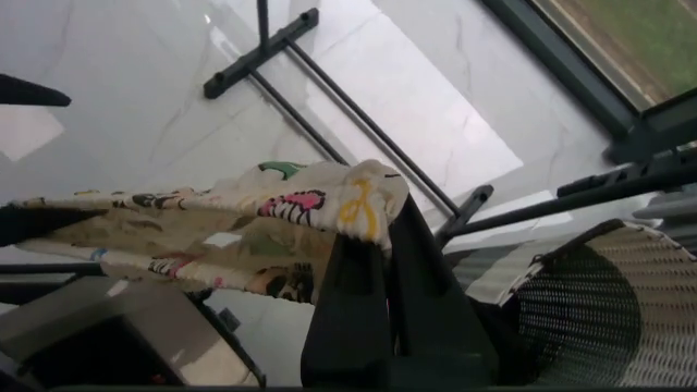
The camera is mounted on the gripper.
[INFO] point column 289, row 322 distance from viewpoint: 864 mm
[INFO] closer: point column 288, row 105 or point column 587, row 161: point column 288, row 105
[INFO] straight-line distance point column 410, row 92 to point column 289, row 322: 743 mm
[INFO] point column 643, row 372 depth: 651 mm
